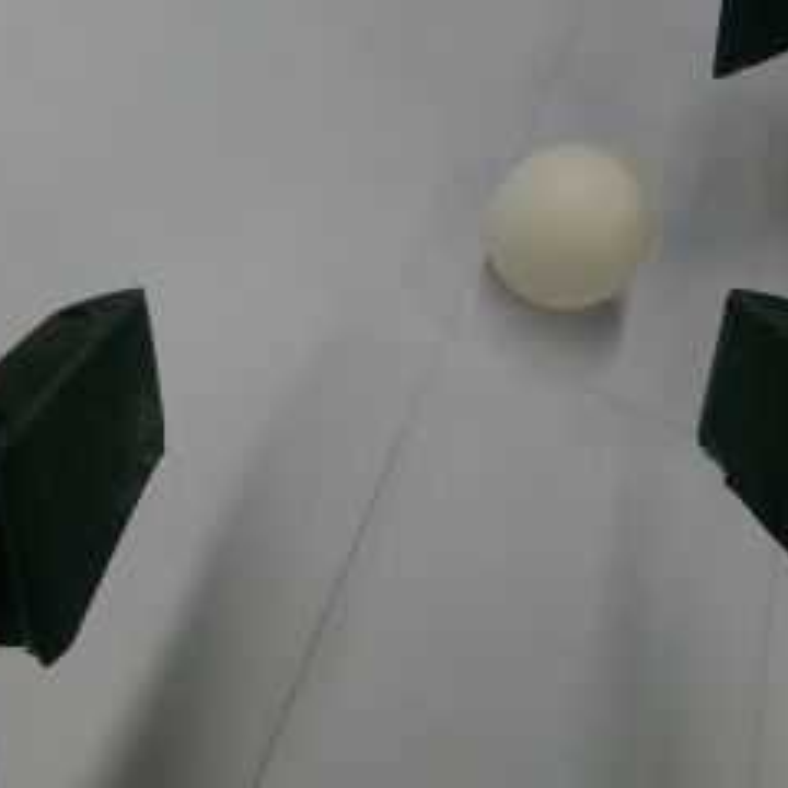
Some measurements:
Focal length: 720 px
The smooth cream ball is approximately 3.7 cm in width.
The estimated depth of the smooth cream ball from the camera is 16.0 cm.
